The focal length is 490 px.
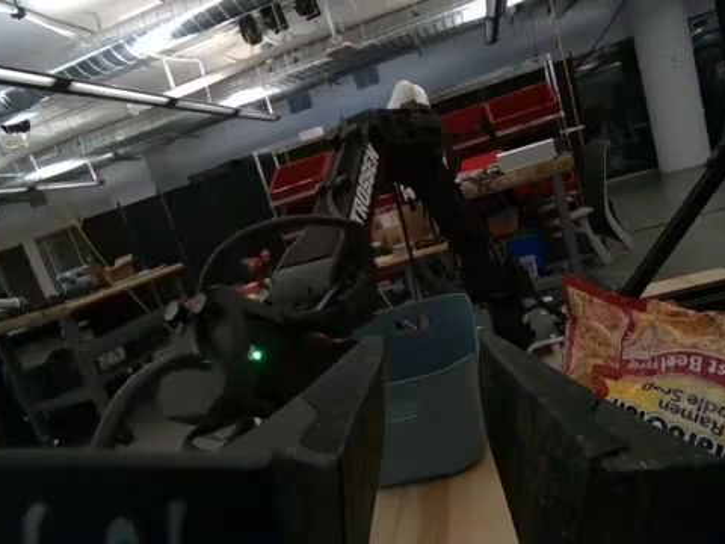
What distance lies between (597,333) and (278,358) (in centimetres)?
29.1

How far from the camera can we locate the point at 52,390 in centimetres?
370.6

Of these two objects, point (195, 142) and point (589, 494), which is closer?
point (589, 494)

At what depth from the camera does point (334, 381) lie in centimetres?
8.1

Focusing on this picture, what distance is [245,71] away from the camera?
4.97m

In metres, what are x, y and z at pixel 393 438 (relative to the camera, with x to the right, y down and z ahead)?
(0.031, 0.166, 0.482)

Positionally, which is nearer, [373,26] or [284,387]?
[284,387]

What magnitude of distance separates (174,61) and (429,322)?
500.3 cm

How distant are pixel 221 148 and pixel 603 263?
3.83 meters

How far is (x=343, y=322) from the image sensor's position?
1.123ft

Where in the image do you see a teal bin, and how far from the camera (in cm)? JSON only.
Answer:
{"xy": [429, 377], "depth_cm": 45.5}

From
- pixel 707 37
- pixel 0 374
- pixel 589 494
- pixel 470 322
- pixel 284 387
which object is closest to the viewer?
pixel 589 494

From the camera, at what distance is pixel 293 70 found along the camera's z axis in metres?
4.96

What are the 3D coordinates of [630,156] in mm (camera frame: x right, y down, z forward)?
(2673, -1152, 4684)

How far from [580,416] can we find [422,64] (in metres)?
5.31

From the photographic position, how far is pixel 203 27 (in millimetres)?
3890

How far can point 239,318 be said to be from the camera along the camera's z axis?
29.5 centimetres

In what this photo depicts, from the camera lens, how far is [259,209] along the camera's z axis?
462.9cm
